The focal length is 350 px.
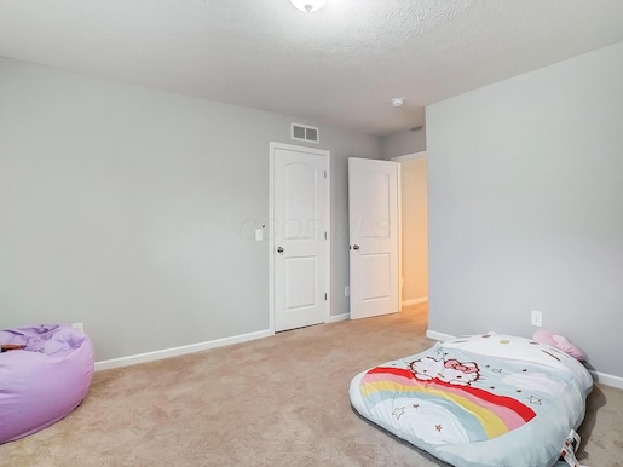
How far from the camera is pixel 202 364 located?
309 cm

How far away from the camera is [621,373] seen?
8.19 feet

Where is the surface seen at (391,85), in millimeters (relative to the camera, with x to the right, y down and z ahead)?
(724, -1342, 3182)

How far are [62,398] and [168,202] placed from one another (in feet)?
5.74

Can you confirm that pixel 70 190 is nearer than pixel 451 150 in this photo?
Yes

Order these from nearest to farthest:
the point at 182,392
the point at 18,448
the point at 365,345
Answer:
the point at 18,448
the point at 182,392
the point at 365,345

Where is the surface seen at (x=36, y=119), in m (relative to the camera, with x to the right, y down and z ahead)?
(-2.14, -0.89, 2.77)

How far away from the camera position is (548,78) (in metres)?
2.80

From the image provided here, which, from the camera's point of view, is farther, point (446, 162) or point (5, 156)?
point (446, 162)

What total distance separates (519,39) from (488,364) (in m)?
2.25

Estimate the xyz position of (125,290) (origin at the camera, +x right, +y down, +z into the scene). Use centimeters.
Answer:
(-163, 50, 312)

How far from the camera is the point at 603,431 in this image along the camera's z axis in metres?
1.97

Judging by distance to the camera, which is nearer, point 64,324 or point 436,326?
point 64,324

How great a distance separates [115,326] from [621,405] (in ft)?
12.3

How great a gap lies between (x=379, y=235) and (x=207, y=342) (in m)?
2.51

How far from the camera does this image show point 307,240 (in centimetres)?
425

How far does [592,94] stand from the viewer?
2.58 metres

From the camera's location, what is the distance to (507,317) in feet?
10.2

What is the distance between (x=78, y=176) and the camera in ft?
9.59

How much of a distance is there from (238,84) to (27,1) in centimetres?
150

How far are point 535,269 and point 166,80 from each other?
353 centimetres

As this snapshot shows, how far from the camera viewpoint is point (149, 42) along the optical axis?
2462mm

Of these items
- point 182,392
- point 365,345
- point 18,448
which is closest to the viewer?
point 18,448
